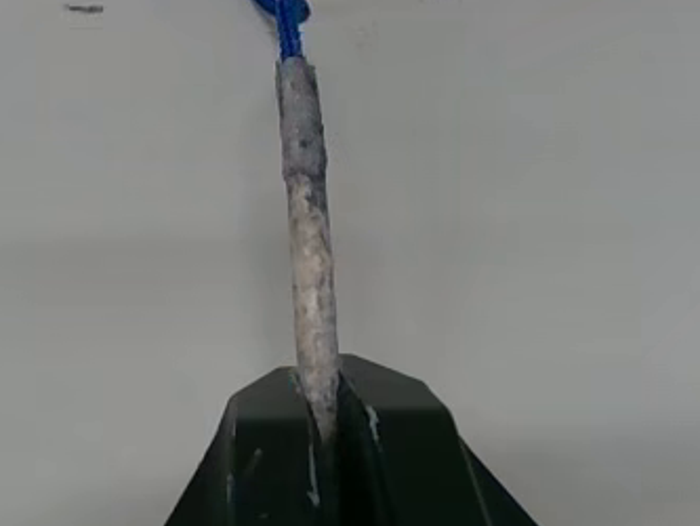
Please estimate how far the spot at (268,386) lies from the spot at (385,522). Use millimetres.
Just about 25 mm.
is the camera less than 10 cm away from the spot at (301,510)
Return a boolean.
true
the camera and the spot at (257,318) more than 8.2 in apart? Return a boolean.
false
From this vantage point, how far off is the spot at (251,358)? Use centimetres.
It's 11 cm away.
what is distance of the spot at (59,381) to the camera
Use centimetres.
I'd say 11 cm.
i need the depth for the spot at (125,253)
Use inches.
Close to 5 in.
